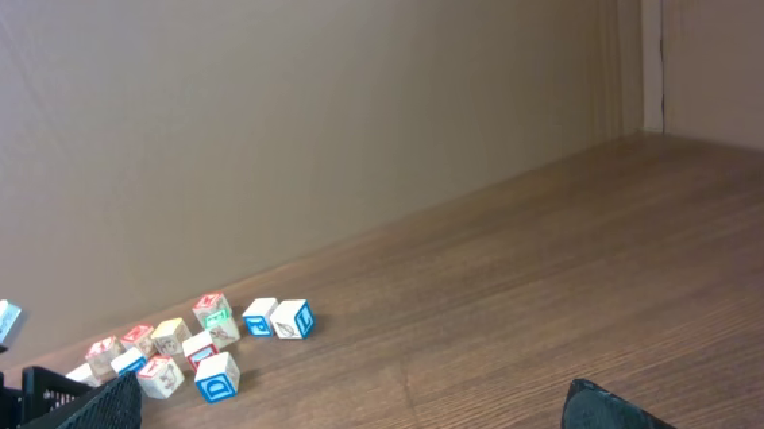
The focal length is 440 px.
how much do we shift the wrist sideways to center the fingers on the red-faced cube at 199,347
Close to 0.160 meters left.
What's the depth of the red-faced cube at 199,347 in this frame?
Somewhere near 0.450 meters.
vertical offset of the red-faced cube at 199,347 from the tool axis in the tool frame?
For the arm to point straight at the red-faced cube at 199,347, its up/down shift in the gripper frame is 0.217 meters down.
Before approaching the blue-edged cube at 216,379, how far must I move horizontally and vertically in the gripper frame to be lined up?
Move the gripper 0.127 meters left and 0.214 meters down.
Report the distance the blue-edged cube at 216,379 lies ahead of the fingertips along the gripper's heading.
I'd say 0.239 meters.
